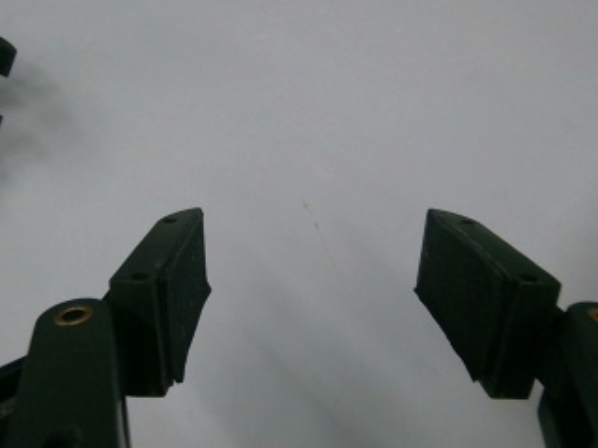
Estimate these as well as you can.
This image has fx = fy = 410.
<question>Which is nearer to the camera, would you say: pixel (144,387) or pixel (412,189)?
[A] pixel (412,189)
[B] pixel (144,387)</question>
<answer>B</answer>
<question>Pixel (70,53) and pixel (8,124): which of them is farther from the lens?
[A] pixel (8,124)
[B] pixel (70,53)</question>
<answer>B</answer>
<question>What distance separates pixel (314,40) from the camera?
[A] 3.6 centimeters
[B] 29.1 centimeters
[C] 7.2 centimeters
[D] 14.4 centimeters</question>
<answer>B</answer>
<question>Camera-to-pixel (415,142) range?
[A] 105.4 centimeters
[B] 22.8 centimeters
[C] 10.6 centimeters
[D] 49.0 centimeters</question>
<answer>B</answer>
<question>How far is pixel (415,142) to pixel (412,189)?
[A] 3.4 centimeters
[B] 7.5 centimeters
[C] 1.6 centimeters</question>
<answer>A</answer>
